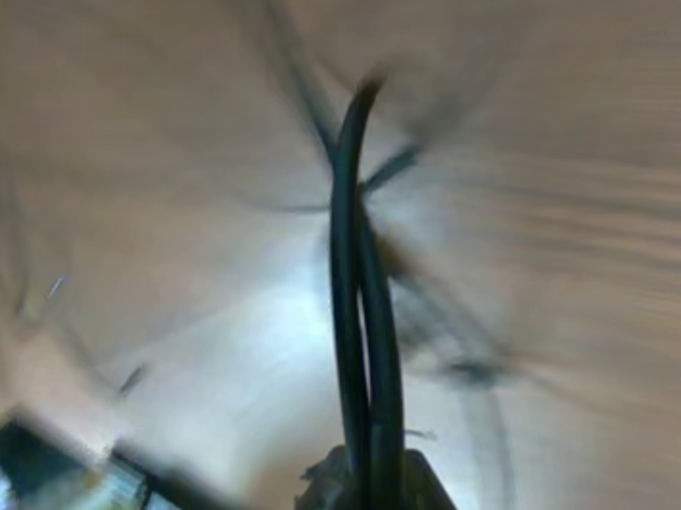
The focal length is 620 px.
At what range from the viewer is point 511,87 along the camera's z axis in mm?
226

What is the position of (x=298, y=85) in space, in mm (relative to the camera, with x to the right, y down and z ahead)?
(-19, -79, 292)

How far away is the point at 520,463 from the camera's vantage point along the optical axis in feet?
1.00

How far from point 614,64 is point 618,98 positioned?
0.01 metres

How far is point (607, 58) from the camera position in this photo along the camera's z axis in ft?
0.66

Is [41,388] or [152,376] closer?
[152,376]

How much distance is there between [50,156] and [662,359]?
435 mm

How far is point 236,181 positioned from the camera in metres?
0.35

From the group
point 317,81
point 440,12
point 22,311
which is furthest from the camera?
point 22,311

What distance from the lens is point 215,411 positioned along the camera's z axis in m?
0.48

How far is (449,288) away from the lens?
0.937 ft

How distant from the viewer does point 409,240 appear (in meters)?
0.29

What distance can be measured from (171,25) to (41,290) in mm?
368

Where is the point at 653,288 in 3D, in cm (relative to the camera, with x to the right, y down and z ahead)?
(11.6, 1.2, 22.3)

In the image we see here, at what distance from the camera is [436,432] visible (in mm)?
334

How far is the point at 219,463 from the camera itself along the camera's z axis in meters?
0.52

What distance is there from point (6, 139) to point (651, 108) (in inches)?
19.16

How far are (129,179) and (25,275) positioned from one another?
25.8 cm

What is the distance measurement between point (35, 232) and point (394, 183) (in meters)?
0.40

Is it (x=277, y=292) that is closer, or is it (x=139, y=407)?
(x=277, y=292)

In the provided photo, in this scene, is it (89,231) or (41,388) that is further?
(41,388)

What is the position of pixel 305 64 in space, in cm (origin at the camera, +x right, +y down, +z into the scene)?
(-1.5, -8.7, 28.4)

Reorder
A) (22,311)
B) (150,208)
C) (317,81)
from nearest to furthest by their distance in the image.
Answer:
(317,81) → (150,208) → (22,311)
